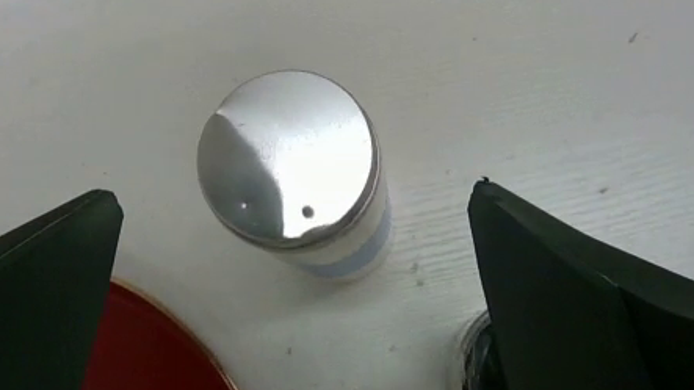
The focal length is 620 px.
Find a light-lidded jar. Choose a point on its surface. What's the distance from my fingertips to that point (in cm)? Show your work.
Where the fingertips would meet: at (292, 201), depth ≈ 14.9 cm
Light-lidded jar: at (290, 166), depth ≈ 19.4 cm
Ahead = object depth - fingertip depth = 19.4 - 14.9 = 4.5 cm
Right of the fingertips ≈ -0.2 cm
Down from the fingertips ≈ -0.5 cm
Total distance = √(ahead² + right² + down²) = √(4.5² + (-0.2)² + (-0.5)²) = 4.5 cm
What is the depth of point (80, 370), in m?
0.125
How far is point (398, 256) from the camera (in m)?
0.326
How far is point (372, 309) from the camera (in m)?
0.320
